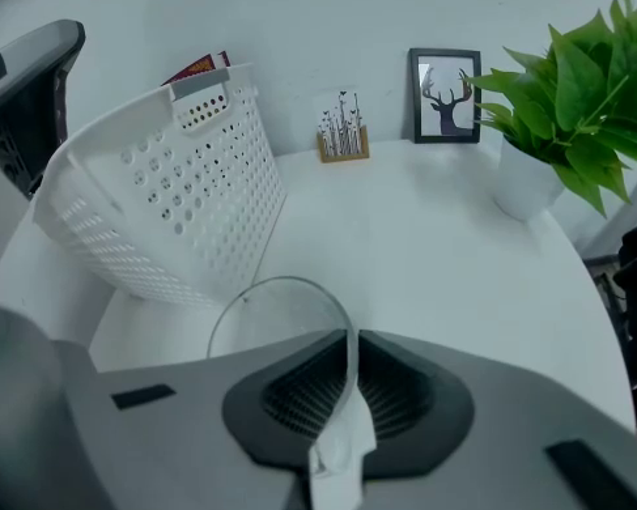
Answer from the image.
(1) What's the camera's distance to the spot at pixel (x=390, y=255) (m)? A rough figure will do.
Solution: The camera is 0.22 meters from the spot at pixel (x=390, y=255).
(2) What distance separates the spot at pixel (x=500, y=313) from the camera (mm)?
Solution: Around 142 millimeters.
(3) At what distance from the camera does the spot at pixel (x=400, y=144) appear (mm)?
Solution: Somewhere near 369 millimeters.
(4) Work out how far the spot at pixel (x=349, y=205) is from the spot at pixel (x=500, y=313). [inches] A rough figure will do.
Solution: Approximately 9 inches.
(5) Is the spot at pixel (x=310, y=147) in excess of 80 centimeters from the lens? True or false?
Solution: False
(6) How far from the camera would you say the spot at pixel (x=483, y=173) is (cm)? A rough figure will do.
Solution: Approximately 25 centimeters.
